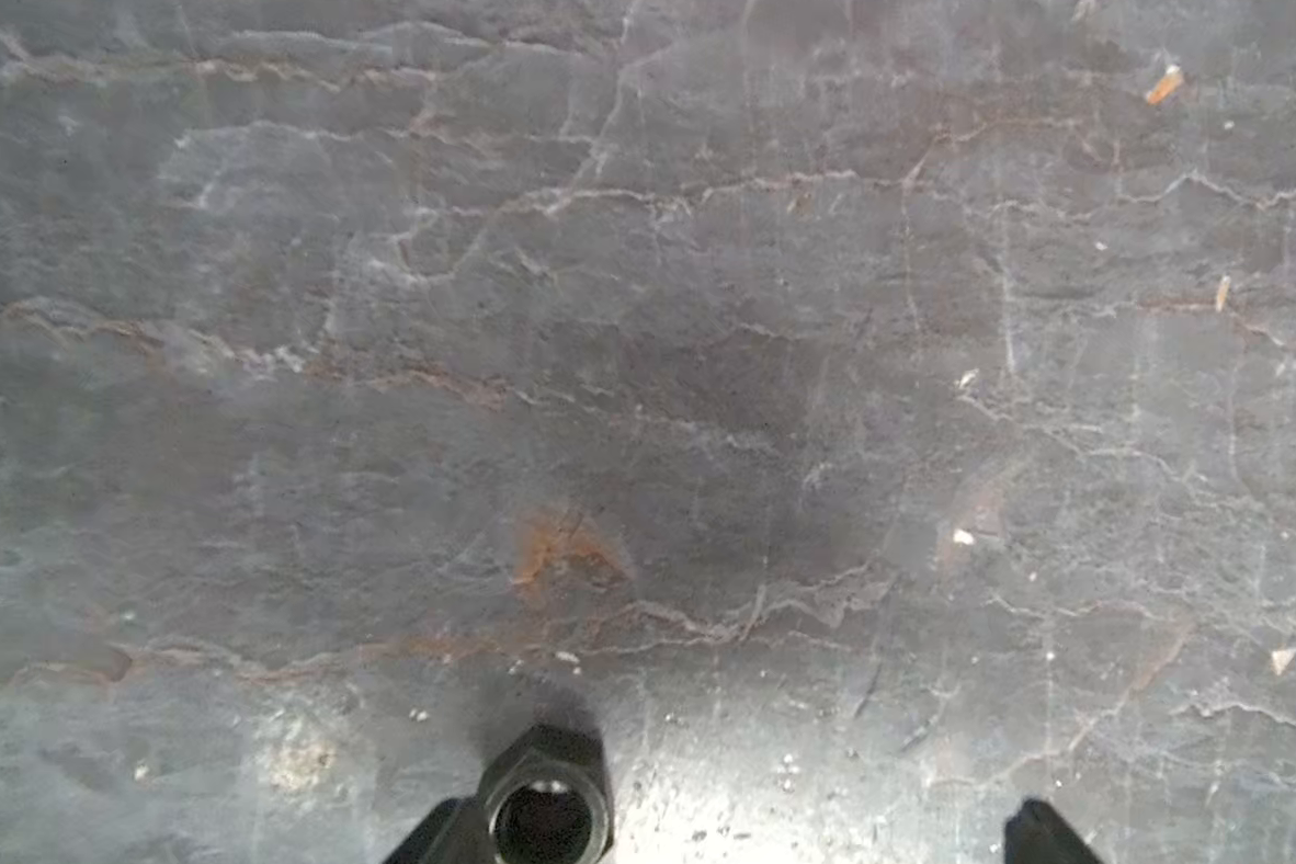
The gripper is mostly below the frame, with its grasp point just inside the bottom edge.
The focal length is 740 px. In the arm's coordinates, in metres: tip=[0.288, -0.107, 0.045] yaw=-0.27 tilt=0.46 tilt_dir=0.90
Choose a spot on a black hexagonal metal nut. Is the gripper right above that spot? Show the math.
Black hexagonal metal nut: pixel (547, 809)
Going straight down, the gripper lands at: (691, 721)
Error right in the picture ~ -0.024 m
Error up in the picture ~ -0.010 m
Picture right, in the arm's axes = (cos(yaw), sin(yaw)) = (cos(-0.27), sin(-0.27)) = (0.964, -0.267)
Picture up, in the arm's axes = (-sin(yaw), cos(yaw)) = (0.267, 0.964)
Move = error right * picture right + error up * picture up = -0.024 * (0.964, -0.267) + (-0.010) * (0.267, 0.964) = (-0.026, -0.003) m
Target = tip + move = (0.288, -0.107) + (-0.026, -0.003) = (0.262, -0.110) m
Length of the move = sqrt((-0.026)**2 + (-0.003)**2) = 0.026 m
Lined up (within 0.02 m)? 0.026 >= 0.02, so no
